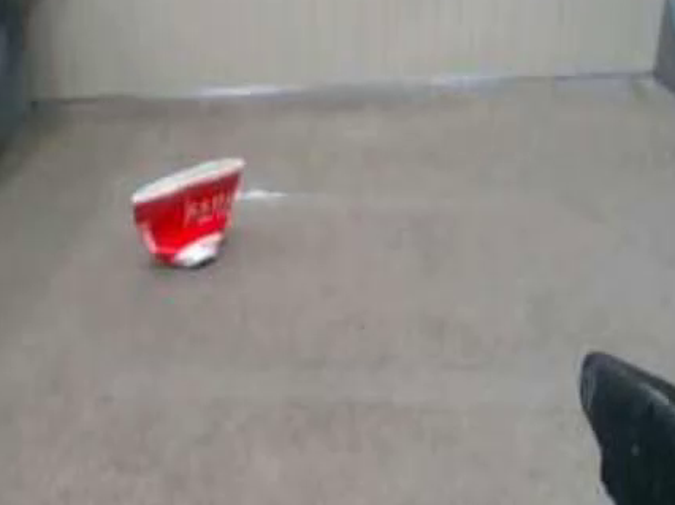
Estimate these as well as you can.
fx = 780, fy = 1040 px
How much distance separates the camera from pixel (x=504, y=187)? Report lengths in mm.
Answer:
1156 mm
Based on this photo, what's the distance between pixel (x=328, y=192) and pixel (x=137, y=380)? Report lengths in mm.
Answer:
450 mm
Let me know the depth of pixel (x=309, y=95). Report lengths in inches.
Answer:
59.2 in
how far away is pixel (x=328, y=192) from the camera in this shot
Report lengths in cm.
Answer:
114.0 cm
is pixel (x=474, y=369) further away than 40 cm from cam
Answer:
yes
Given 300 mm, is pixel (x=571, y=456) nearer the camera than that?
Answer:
no
